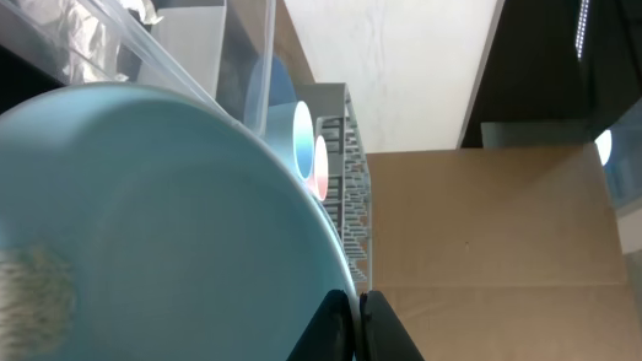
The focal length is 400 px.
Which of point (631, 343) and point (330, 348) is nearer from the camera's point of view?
point (330, 348)

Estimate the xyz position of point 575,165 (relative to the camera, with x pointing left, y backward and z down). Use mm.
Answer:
(-762, -1136, -45)

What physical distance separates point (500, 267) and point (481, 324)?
0.168 metres

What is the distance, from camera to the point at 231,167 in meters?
0.116

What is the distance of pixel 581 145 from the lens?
1.149 meters

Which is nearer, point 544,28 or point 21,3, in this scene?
point 21,3

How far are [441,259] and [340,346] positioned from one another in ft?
3.759

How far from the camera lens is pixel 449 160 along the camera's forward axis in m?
1.219

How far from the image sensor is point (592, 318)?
1.010m

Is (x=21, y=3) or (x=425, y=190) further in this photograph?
(x=425, y=190)

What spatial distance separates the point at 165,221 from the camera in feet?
0.414

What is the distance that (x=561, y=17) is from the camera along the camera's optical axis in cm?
71.3

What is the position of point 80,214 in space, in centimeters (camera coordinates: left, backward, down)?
(7.1, -12.3, 1.0)

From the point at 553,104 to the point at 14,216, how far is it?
119.3 centimetres

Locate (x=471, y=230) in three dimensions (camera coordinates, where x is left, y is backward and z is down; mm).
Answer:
(-446, -1150, 147)

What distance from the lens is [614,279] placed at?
1027 millimetres

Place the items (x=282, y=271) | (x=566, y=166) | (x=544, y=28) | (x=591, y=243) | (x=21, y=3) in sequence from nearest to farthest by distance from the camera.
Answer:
(x=282, y=271), (x=21, y=3), (x=544, y=28), (x=591, y=243), (x=566, y=166)

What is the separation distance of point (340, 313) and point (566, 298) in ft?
3.958

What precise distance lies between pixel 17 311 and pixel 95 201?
1.37 inches

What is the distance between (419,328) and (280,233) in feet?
3.591

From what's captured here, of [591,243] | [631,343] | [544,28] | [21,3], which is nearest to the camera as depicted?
[21,3]

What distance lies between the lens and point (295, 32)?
0.713 metres

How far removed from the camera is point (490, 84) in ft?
2.941
